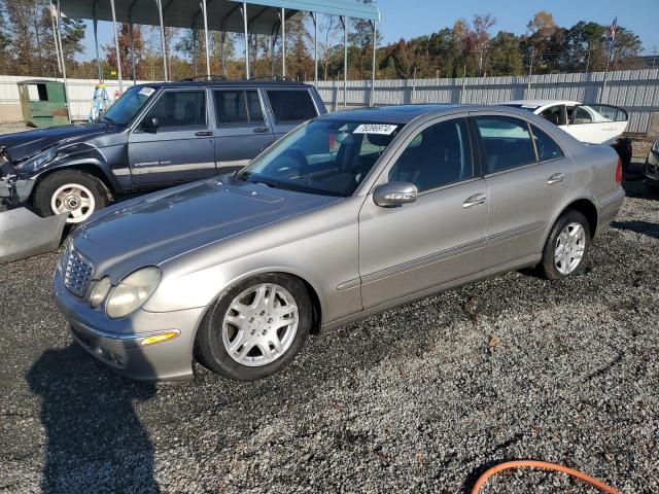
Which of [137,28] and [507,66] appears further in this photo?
[507,66]

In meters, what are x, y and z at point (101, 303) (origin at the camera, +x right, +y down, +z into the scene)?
(-1.25, 0.31, 2.75)

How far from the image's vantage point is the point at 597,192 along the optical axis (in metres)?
4.53

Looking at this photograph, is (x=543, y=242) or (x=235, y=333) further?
(x=543, y=242)

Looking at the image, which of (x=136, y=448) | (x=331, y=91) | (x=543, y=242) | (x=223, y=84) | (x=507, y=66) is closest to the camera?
(x=136, y=448)

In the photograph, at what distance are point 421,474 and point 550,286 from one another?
278 cm

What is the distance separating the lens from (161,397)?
2.94 metres

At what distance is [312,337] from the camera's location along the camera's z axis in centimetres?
365

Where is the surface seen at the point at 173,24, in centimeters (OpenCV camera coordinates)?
(-588, -840, 1894)

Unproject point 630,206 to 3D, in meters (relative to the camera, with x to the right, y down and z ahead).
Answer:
(4.67, -0.63, 7.80)

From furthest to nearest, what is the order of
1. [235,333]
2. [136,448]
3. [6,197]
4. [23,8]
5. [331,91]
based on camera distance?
[23,8] → [331,91] → [6,197] → [235,333] → [136,448]

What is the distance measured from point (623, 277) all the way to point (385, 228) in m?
2.86

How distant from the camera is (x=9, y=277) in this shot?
4957 mm

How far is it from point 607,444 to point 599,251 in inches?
138

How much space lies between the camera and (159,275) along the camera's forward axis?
266cm

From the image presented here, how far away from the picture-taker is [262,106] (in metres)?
7.41

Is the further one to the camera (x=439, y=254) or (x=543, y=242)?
(x=543, y=242)

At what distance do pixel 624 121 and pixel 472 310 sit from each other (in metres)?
10.4

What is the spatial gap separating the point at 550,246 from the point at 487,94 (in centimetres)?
2029

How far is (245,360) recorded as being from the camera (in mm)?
2990

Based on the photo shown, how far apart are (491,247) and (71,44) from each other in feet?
160

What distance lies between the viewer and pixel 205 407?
286 centimetres

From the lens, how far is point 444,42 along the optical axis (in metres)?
53.7
